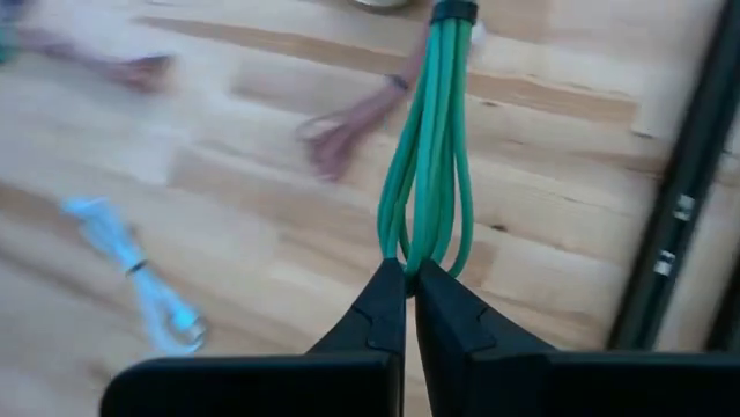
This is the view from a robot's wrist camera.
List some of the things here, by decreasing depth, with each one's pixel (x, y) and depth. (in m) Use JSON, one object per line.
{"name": "white cable", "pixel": [172, 324], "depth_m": 0.349}
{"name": "pink cable", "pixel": [331, 151], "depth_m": 0.307}
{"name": "black metal bar", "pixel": [689, 174], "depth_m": 0.238}

